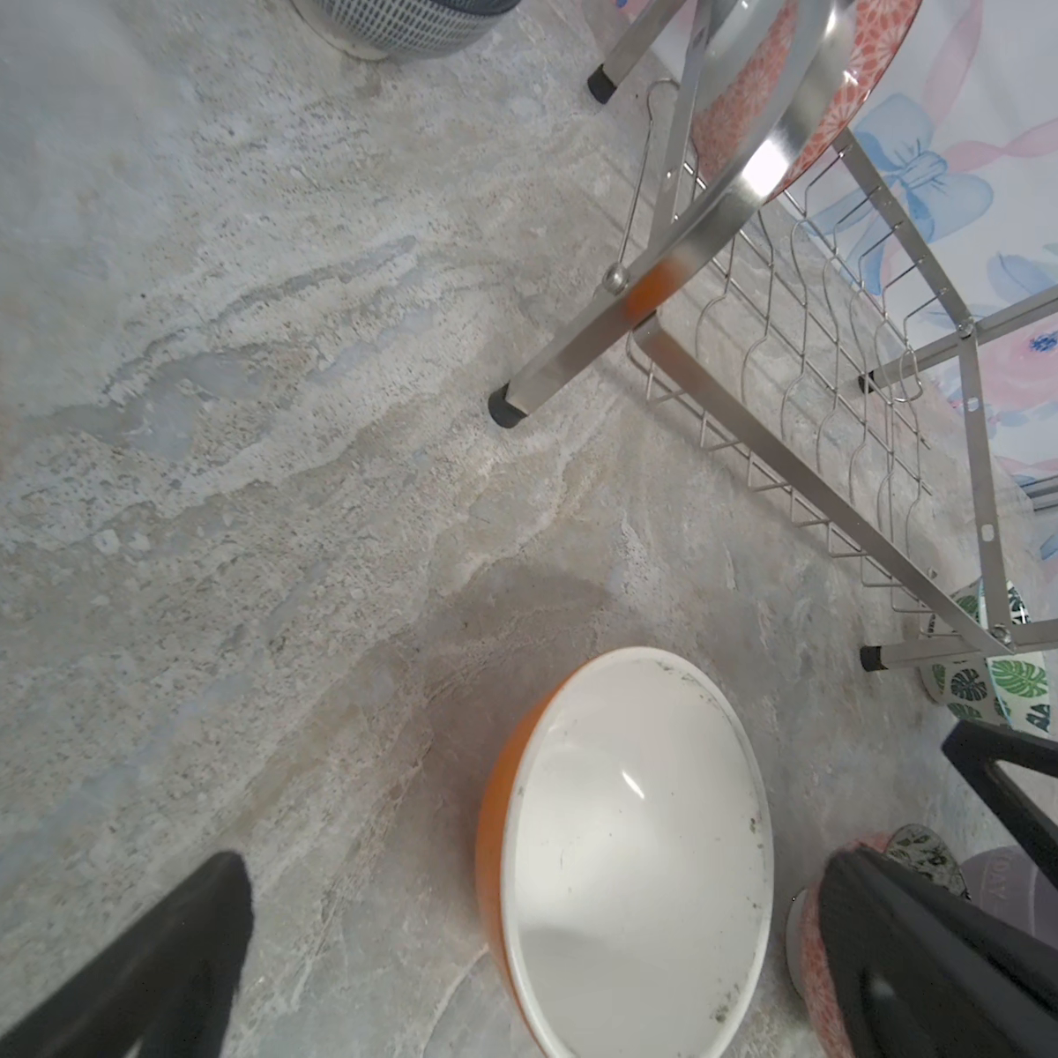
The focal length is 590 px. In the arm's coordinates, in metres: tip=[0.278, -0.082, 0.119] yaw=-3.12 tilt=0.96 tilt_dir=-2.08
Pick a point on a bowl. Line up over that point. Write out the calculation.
Bowl: at (622, 857)
Spot straight below the gripper: (318, 824)
Gap right in the image ≈ 0.120 m
Gap up in the image ≈ -0.019 m
Image right, in the arm's axes = (cos(yaw), sin(yaw)) = (cos(-3.12), sin(-3.12)) = (-1.000, -0.022)
Image up, in the arm's axes = (-sin(yaw), cos(yaw)) = (0.022, -1.000)
Move = gap right × image right + gap up × image up = 0.120 × (-1.000, -0.022) + (-0.019) × (0.022, -1.000) = (-0.120, 0.016) m
New position = tip + move = (0.278, -0.082) + (-0.120, 0.016) = (0.158, -0.066) m
Length of the move = √((-0.120)² + 0.016²) = 0.121 m
Lined up to begin with (within 0.02 m)? 0.121 ≥ 0.02, so no
